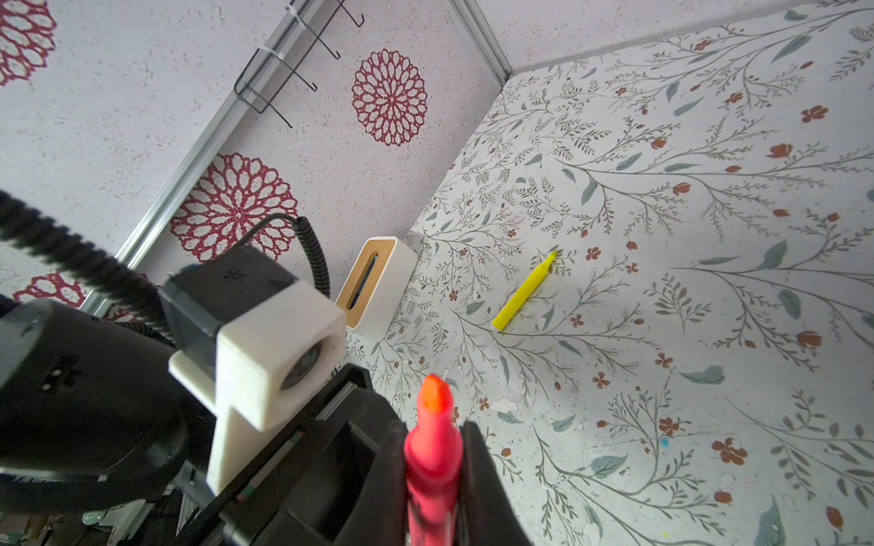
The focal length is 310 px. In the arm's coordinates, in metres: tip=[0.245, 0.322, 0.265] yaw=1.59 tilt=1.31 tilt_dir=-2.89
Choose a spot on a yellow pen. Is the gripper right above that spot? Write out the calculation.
Yellow pen: at (541, 270)
Going straight down, the gripper lands at: (646, 515)
Offset right in the image: about -0.014 m
Offset up in the image: about 0.230 m
Image right, in the arm's axes = (cos(yaw), sin(yaw)) = (cos(1.59), sin(1.59)) = (-0.019, 1.000)
Image up, in the arm's axes = (-sin(yaw), cos(yaw)) = (-1.000, -0.019)
Move = offset right * image right + offset up * image up = -0.014 * (-0.019, 1.000) + 0.230 * (-1.000, -0.019) = (-0.230, -0.018) m
Target = tip + move = (0.245, 0.322) + (-0.230, -0.018) = (0.015, 0.304) m
Length of the move = sqrt((-0.230)^2 + (-0.018)^2) = 0.231 m
Lined up (within 0.02 m)? 0.231 >= 0.02, so no
